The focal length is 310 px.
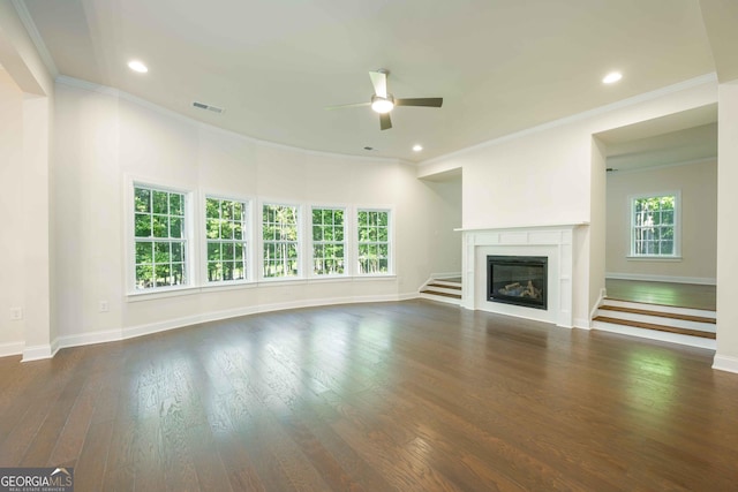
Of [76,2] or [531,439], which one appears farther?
[76,2]

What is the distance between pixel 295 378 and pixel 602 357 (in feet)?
11.1

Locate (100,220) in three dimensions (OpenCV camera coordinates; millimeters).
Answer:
(-3470, -328, 3998)

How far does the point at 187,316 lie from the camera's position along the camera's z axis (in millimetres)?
4879

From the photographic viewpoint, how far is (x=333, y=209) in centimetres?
681

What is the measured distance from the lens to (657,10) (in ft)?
8.50

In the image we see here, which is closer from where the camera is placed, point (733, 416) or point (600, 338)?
point (733, 416)

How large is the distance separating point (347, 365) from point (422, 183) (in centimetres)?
549

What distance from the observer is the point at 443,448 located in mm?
1921

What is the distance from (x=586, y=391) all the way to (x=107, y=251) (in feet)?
18.4

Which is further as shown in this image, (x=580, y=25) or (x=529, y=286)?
(x=529, y=286)

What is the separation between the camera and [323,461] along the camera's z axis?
1.82 metres

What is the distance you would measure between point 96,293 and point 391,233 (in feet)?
17.4

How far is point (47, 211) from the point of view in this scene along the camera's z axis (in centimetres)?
345

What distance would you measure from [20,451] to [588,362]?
15.7 feet

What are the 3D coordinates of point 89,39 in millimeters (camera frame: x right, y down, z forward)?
(-2709, -2000, 2992)

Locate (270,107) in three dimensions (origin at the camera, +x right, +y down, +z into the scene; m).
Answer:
(-1.41, -1.98, 4.41)

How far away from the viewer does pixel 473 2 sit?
251 cm

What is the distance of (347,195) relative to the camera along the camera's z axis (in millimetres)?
6859

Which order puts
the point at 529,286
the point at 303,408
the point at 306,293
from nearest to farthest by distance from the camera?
the point at 303,408
the point at 529,286
the point at 306,293

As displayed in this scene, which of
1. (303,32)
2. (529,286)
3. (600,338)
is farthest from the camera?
(529,286)

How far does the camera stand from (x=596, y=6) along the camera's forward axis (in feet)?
8.37

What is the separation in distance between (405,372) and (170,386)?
218 centimetres
